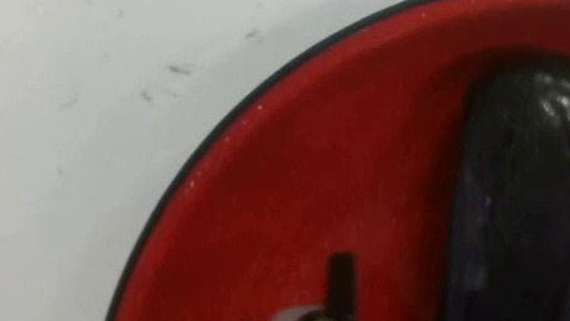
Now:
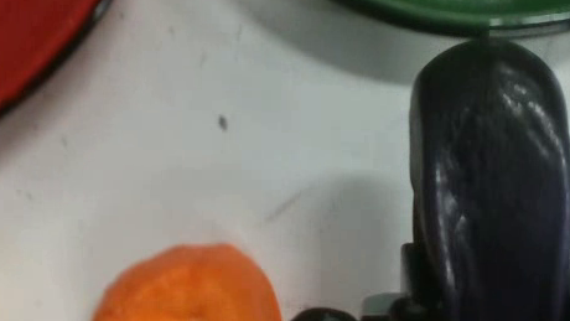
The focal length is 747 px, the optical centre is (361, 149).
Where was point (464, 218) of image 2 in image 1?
moved
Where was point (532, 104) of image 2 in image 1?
moved
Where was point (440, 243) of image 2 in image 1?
moved
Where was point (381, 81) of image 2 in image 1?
out of view
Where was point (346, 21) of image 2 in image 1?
out of view
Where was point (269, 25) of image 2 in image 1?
out of view
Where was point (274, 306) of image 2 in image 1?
out of view
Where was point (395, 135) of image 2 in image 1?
out of view
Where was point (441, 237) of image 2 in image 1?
moved
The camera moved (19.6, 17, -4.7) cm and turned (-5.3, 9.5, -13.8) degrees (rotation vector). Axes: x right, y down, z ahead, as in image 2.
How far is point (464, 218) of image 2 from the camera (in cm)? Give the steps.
Match in image 1: it moved, so can't triangulate
Depth ≈ 15.3 cm
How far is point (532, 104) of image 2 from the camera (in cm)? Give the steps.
Match in image 1: it moved, so can't triangulate
Depth ≈ 15.7 cm
